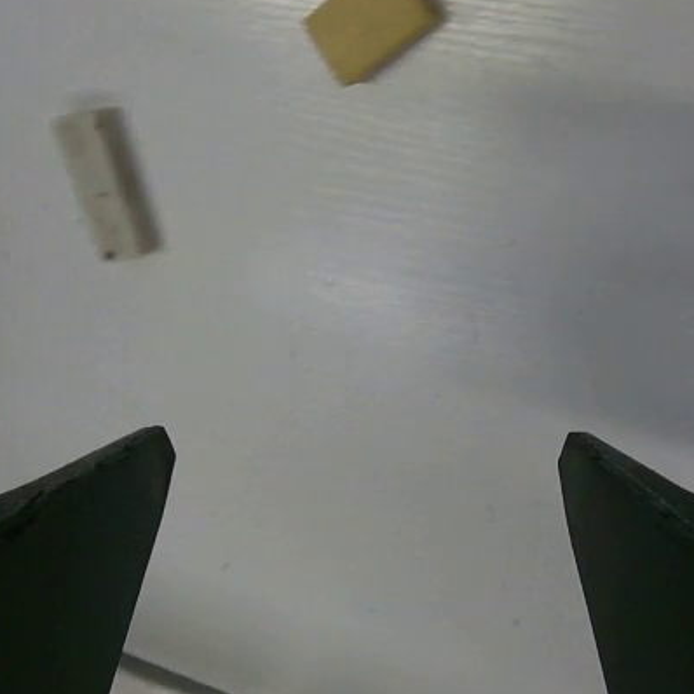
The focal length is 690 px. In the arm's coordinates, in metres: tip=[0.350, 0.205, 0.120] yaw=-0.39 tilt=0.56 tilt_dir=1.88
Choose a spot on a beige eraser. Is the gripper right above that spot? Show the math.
Beige eraser: at (386, 7)
Going straight down, the gripper lands at: (481, 300)
Error right in the image: about -0.027 m
Error up in the image: about 0.087 m
Image right, in the arm's axes = (cos(yaw), sin(yaw)) = (cos(-0.39), sin(-0.39)) = (0.925, -0.380)
Image up, in the arm's axes = (-sin(yaw), cos(yaw)) = (0.380, 0.925)
Move = error right * image right + error up * image up = -0.027 * (0.925, -0.380) + 0.087 * (0.380, 0.925) = (0.008, 0.091) m
New position = tip + move = (0.350, 0.205) + (0.008, 0.091) = (0.358, 0.296) m
Distance to move = sqrt(0.008^2 + 0.091^2) = 0.091 m
Lined up (within 0.02 m)? 0.091 >= 0.02, so no
